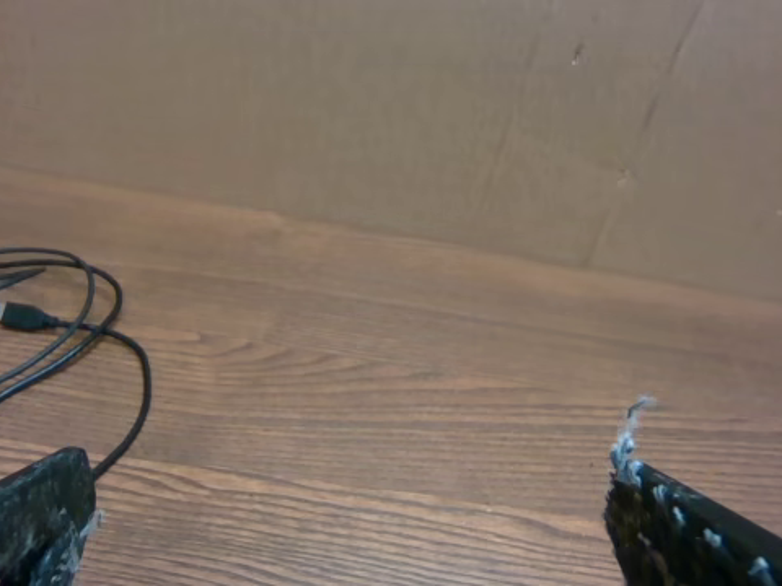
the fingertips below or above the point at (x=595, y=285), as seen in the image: below
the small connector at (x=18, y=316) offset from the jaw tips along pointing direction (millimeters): 247
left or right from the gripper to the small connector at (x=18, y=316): left
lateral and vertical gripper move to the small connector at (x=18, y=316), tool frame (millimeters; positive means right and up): [-234, -101]
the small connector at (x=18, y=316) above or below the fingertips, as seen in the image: above
